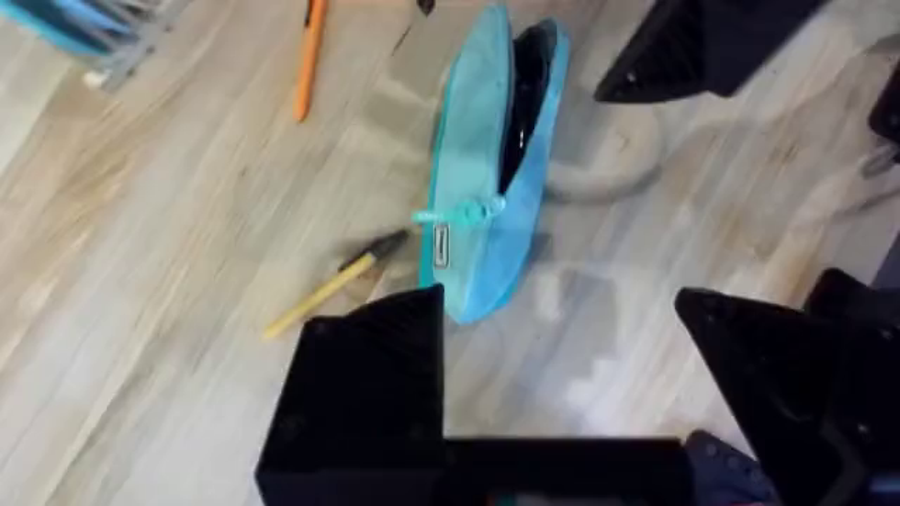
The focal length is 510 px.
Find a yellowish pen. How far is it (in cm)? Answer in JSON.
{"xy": [331, 286], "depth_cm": 42.0}
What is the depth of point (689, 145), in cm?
43.7
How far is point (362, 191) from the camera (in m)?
0.43
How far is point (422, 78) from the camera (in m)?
0.44
